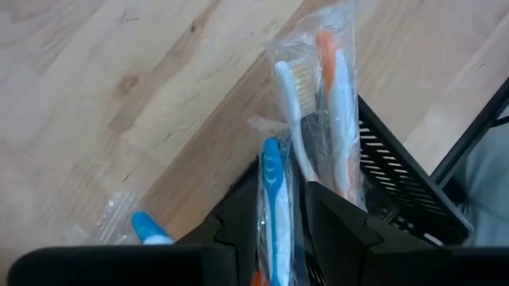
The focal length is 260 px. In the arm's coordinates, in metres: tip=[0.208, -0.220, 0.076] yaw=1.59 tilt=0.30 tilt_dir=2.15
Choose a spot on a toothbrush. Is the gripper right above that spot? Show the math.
Toothbrush: at (278, 233)
Where the gripper would land: (274, 184)
Gap right in the image ~ 0.001 m
Gap up in the image ~ -0.022 m
Image right, in the arm's axes = (cos(yaw), sin(yaw)) = (cos(1.59), sin(1.59)) = (-0.019, 1.000)
Image up, in the arm's axes = (-sin(yaw), cos(yaw)) = (-1.000, -0.019)
Move = gap right * image right + gap up * image up = 0.001 * (-0.019, 1.000) + (-0.022) * (-1.000, -0.019) = (0.022, 0.001) m
Target = tip + move = (0.208, -0.220) + (0.022, 0.001) = (0.230, -0.219) m
Length of the move = sqrt(0.022**2 + 0.001**2) = 0.022 m
Lined up (within 0.02 m)? 0.022 >= 0.02, so no
